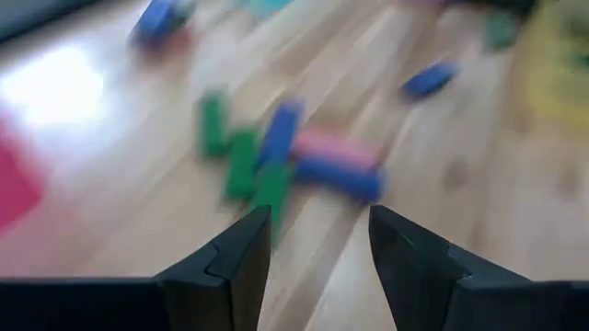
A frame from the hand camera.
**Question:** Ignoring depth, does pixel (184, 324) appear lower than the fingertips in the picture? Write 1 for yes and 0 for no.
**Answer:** 1

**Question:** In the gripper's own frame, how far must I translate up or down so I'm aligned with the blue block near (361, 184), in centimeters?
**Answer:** down 4cm

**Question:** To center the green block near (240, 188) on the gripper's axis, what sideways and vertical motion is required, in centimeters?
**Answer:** left 5cm, down 4cm

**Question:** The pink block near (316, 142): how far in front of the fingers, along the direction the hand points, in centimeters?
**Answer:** ~17cm

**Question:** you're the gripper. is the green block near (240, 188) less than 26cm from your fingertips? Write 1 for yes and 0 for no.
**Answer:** 1

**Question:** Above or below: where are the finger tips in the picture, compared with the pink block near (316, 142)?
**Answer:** below

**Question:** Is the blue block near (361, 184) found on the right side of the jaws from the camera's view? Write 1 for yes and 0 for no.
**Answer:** 1

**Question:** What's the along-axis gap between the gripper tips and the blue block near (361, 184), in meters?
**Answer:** ~0.13m

